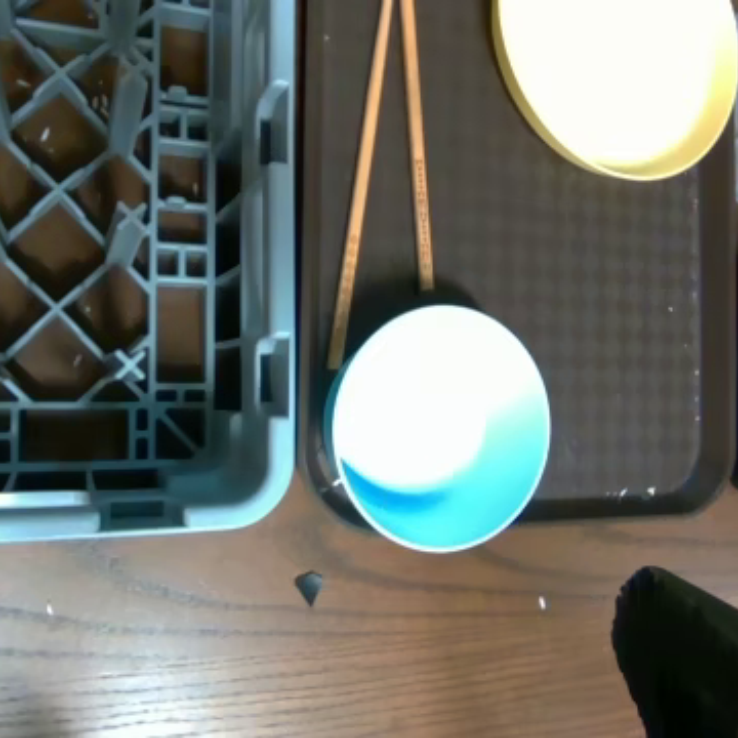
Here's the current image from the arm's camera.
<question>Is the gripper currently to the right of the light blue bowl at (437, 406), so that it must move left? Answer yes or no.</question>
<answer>No</answer>
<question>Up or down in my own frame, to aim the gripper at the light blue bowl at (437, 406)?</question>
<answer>down</answer>
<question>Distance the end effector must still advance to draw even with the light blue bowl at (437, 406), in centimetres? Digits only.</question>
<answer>24.8</answer>
